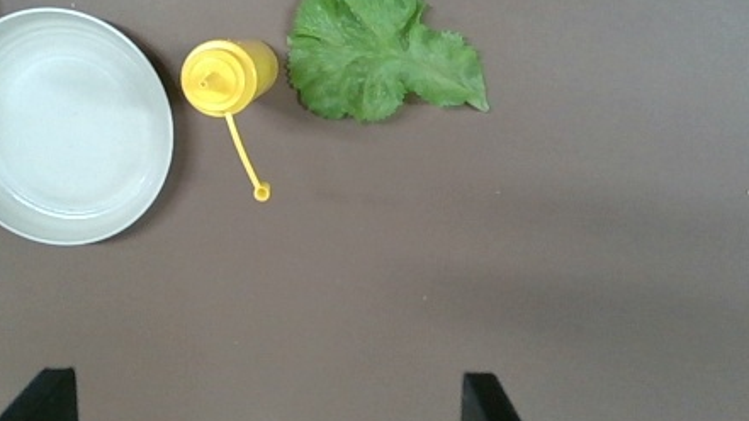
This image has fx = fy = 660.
Question: Does the direction the gripper faces take it within 4cm of the yellow bottle at (225, 73)? True or false?
Answer: False.

Question: Should the TCP slide left or right to align with the leaf at (360, 48)?
Answer: Right.

Question: How far do you have to raise or lower the gripper, in its own frame, to point straight at the leaf at (360, 48)?
Answer: 10cm up.

Question: The yellow bottle at (225, 73) is how far from the camera?
Answer: 39cm.

Question: How far is it, along the gripper's heading, from the fingertips to the leaf at (360, 48)?
Answer: 37cm.

